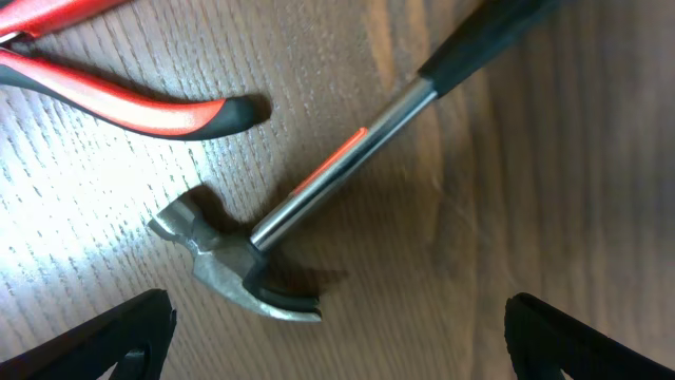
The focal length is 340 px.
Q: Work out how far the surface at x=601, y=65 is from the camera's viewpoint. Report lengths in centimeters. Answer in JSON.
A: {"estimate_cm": 12.3}
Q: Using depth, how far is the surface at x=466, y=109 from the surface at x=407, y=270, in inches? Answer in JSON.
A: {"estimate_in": 2.6}
